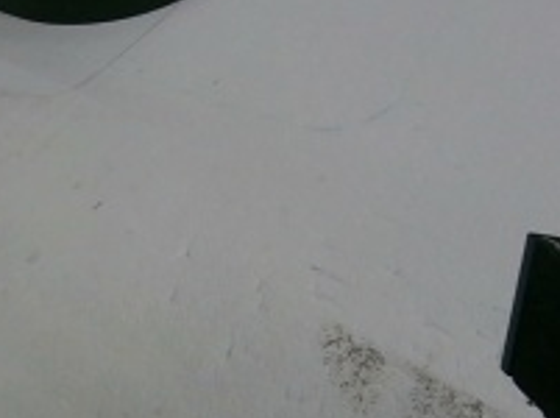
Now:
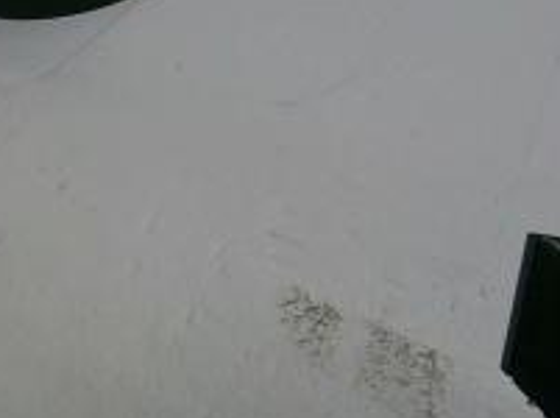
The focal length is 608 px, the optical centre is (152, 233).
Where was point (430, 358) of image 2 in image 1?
[476, 409]
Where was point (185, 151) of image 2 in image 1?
[223, 175]
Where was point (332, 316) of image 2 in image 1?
[376, 359]
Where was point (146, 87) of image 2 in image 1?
[183, 104]
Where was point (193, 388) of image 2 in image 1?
out of view
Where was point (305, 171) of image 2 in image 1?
[346, 203]
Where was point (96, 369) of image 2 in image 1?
[133, 401]
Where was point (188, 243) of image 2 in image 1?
[227, 273]
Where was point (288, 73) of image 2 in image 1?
[328, 97]
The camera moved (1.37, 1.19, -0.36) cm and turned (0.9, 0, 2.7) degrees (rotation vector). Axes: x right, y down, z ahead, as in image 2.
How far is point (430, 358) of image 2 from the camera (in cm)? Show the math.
In image 1: (476, 409)
Lens distortion: small
Corrected for the turn = (476, 409) rotated by (-0.9, 0, -2.7) degrees = (486, 404)
Parallax in x = 486 - 430 = 56 px
Pixels from centre = 486 - 152 = 334 px
Depth = (focal length · move right - pixels from centre · move ahead) / parallax = (608 · 1.37 - 334 · (-0.36)) / 56 = (832.96 - (-120.24)) / 56 = 953.2 / 56 = 17.0 cm
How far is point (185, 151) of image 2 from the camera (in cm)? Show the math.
In image 1: (223, 175)
Lens distortion: small
Corrected for the turn = (223, 175) rotated by (-0.9, 0, -2.7) degrees = (220, 181)
Parallax in x = 220 - 185 = 35 px
Pixels from centre = 220 - 152 = 68 px
Depth = (focal length · move right - pixels from centre · move ahead) / parallax = (608 · 1.37 - 68 · (-0.36)) / 35 = (832.96 - (-24.48)) / 35 = 857.44 / 35 = 24.5 cm
